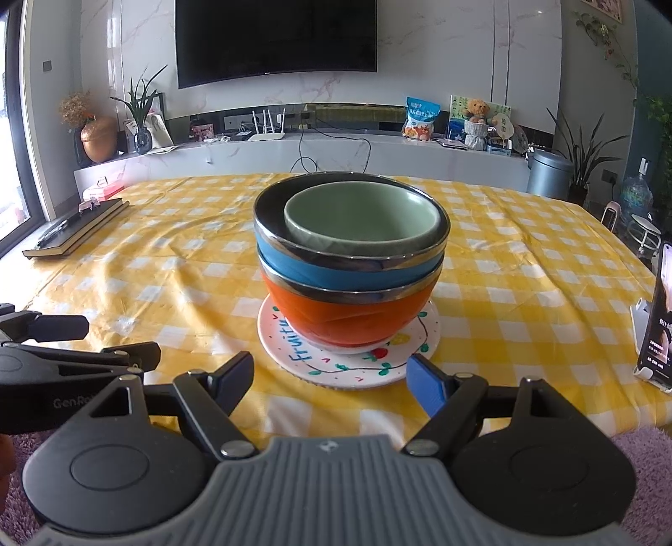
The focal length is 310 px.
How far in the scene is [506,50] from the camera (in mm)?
1232

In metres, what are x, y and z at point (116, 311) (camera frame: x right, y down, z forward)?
(-0.227, 0.030, 0.278)

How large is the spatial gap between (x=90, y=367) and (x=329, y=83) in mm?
1850

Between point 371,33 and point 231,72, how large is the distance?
2.662ft

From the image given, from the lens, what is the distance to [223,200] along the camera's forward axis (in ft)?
1.719

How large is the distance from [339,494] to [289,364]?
16.8 centimetres

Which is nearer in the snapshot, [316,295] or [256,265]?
[316,295]

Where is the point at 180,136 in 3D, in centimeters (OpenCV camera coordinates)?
(-101.8, -99.9, 180.2)

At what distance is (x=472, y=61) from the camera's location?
52.11 inches

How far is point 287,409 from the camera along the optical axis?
7.72 inches

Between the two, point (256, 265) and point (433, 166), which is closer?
point (256, 265)

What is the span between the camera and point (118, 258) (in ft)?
1.189

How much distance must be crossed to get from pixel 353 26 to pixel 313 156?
780mm

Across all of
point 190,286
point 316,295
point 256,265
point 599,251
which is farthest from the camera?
point 599,251

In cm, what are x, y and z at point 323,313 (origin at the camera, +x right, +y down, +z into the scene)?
(-0.4, 1.7, 17.4)

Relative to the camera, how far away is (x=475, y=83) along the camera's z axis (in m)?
1.401

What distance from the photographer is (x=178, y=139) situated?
5.959 feet

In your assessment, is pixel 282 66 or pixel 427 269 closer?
pixel 427 269

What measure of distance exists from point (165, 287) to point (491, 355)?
329 mm

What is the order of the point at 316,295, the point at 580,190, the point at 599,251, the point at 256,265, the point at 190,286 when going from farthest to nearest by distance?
the point at 580,190, the point at 599,251, the point at 256,265, the point at 190,286, the point at 316,295

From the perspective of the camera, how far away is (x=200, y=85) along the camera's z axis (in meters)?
1.567

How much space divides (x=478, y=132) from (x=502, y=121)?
0.668ft

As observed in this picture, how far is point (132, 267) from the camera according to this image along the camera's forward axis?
13.72 inches
